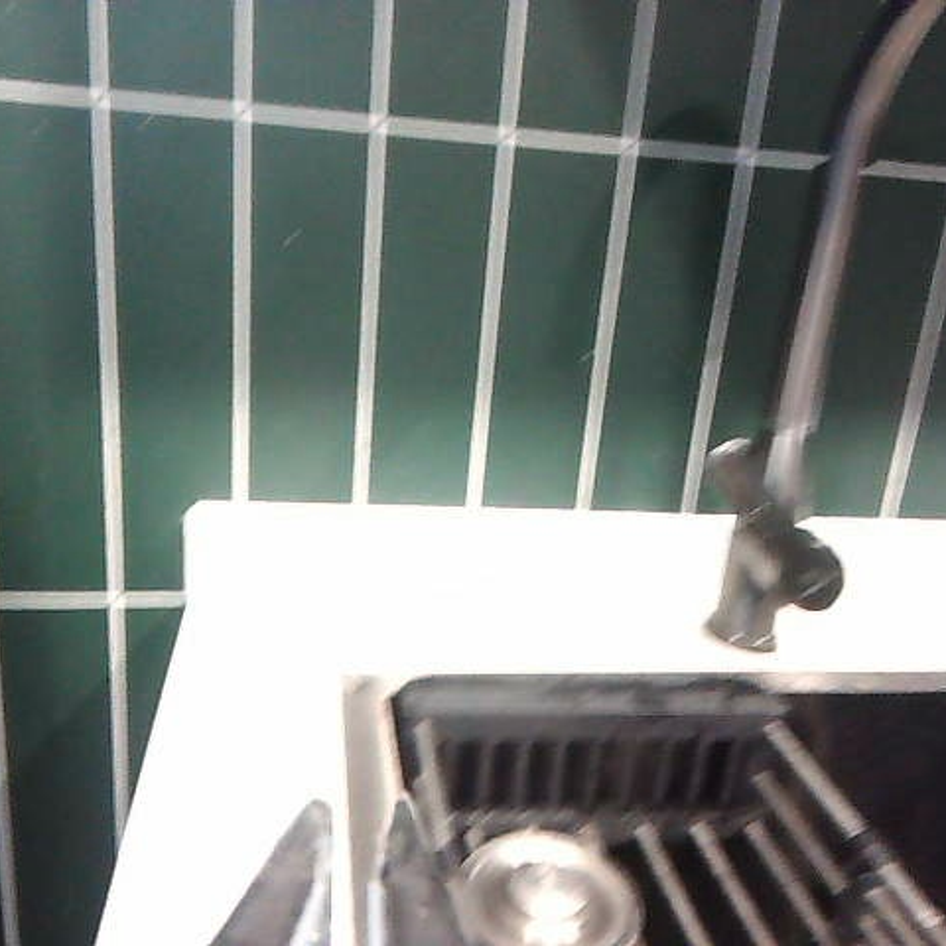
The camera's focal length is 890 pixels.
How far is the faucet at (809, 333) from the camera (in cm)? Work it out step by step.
True size: about 32.1 cm
Endpoints: (752, 649), (852, 101)
Apparent size = sqrt((852 - 752)^2 + (649 - 101)^2) = 557 px
Distance = focal length * true size / apparent size = 890 * 32.1 / 557 = 51.3 cm
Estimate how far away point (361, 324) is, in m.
0.557
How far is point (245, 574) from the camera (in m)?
0.584
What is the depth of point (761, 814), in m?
0.501
